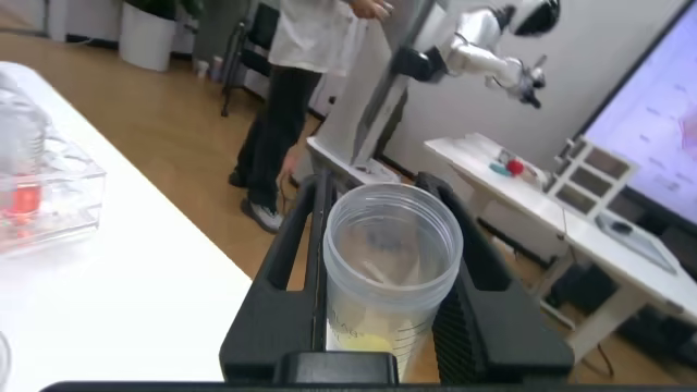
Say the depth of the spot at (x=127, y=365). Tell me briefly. Roughly 0.28 metres.
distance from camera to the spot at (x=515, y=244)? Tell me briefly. Somewhere near 3.03 metres.
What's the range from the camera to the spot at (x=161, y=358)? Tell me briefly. About 0.30 metres.
